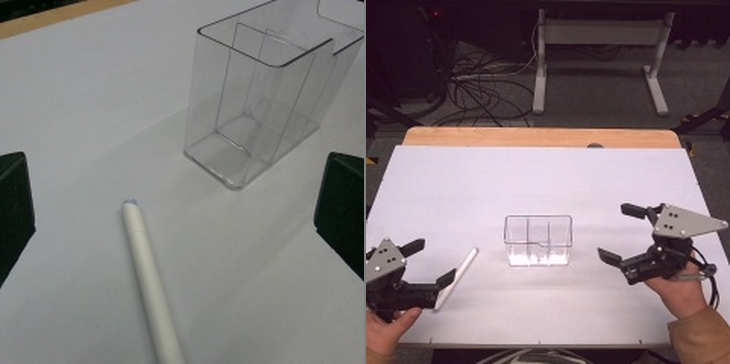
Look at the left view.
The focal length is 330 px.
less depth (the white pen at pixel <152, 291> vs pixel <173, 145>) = the white pen at pixel <152, 291>
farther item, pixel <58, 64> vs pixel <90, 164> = pixel <58, 64>
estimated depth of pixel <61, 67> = 365 millimeters
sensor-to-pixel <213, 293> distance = 200 millimeters
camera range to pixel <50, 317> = 180 millimeters
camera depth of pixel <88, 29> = 433 millimeters
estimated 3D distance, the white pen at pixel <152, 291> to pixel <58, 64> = 299 millimeters
